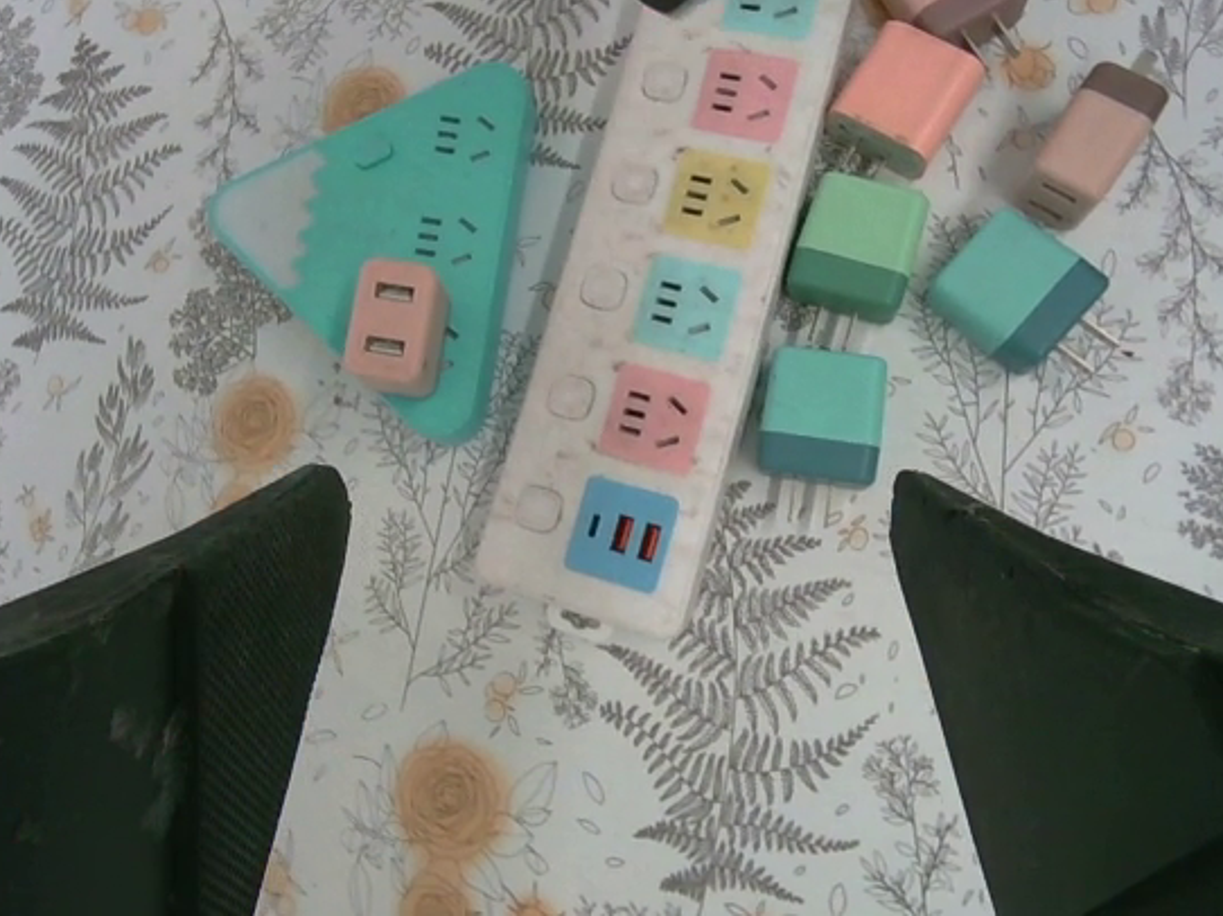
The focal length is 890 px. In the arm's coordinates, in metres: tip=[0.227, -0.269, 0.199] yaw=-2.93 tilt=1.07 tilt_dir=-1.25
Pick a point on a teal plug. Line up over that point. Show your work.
Teal plug: pixel (1014, 289)
Going straight down, the gripper lands at: (716, 515)
Offset right in the picture ≈ 0.103 m
Offset up in the picture ≈ 0.076 m
Picture right, in the arm's axes = (cos(yaw), sin(yaw)) = (cos(-2.93), sin(-2.93)) = (-0.978, -0.210)
Picture up, in the arm's axes = (-sin(yaw), cos(yaw)) = (0.210, -0.978)
Move = offset right * picture right + offset up * picture up = 0.103 * (-0.978, -0.210) + 0.076 * (0.210, -0.978) = (-0.085, -0.096) m
Target = tip + move = (0.227, -0.269) + (-0.085, -0.096) = (0.142, -0.365) m
Distance to move = sqrt((-0.085)^2 + (-0.096)^2) = 0.128 m
Lined up already (within 0.02 m)? 0.128 >= 0.02, so no
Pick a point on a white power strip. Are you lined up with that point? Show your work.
White power strip: pixel (632, 414)
Going straight down, the gripper lands at: (716, 515)
Offset right in the picture ≈ -0.029 m
Offset up in the picture ≈ 0.036 m
Picture right, in the arm's axes = (cos(yaw), sin(yaw)) = (cos(-2.93), sin(-2.93)) = (-0.978, -0.210)
Picture up, in the arm's axes = (-sin(yaw), cos(yaw)) = (0.210, -0.978)
Move = offset right * picture right + offset up * picture up = -0.029 * (-0.978, -0.210) + 0.036 * (0.210, -0.978) = (0.036, -0.029) m
Target = tip + move = (0.227, -0.269) + (0.036, -0.029) = (0.263, -0.298) m
Distance to move = sqrt(0.036^2 + (-0.029)^2) = 0.046 m
Lined up (within 0.02 m)? 0.046 >= 0.02, so no
